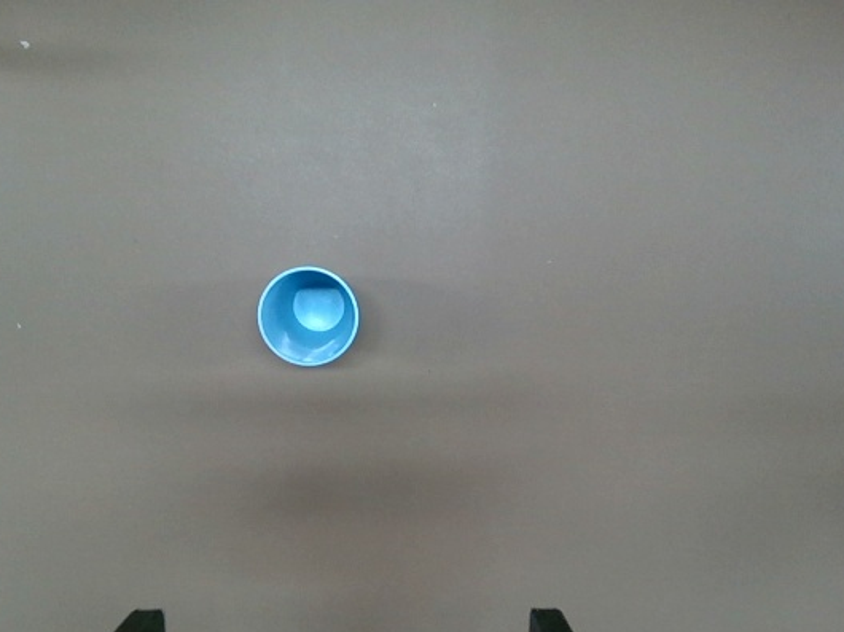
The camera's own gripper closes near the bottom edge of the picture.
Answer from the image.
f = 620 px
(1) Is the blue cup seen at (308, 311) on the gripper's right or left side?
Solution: Left
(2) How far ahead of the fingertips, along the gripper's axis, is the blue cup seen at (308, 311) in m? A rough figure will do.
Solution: Approx. 0.43 m
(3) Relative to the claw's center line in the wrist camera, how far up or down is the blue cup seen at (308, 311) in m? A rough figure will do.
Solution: Up 0.10 m
